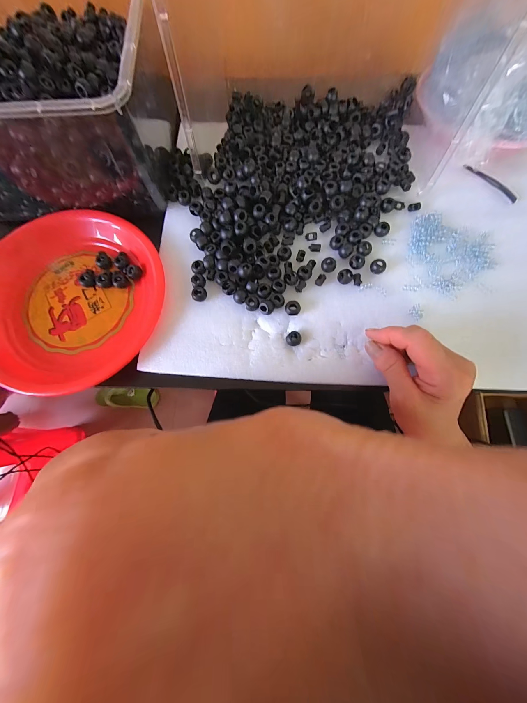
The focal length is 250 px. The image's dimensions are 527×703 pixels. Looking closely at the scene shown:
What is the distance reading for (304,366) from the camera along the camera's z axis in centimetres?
28.8

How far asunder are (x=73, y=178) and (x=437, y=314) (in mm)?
447

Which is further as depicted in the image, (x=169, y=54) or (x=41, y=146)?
(x=41, y=146)

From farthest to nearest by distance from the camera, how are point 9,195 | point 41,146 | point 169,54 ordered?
point 9,195
point 41,146
point 169,54

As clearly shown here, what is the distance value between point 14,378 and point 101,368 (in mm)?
95

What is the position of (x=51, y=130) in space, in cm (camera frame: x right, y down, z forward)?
(-22.5, -23.6, 26.8)

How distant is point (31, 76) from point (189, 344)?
32.0 centimetres

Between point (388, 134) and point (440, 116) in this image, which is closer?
point (440, 116)

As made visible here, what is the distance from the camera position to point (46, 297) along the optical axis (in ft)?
1.04

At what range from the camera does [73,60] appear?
279mm

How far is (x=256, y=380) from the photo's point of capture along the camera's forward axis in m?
0.29

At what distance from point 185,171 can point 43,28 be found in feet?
0.66

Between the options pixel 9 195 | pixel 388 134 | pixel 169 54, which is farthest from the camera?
pixel 388 134

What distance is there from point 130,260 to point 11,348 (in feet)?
0.57

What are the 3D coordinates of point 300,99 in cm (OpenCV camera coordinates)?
(5.1, -34.8, 34.6)

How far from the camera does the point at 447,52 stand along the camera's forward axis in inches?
11.07

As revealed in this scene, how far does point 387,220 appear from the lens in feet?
1.04

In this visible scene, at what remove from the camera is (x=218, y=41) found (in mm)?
315

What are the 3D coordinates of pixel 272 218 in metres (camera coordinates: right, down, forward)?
(0.011, -0.164, 0.309)

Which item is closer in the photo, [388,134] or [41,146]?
[41,146]

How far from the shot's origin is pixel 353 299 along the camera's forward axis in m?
0.30

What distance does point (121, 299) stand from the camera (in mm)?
315

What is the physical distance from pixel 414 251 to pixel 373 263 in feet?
0.19
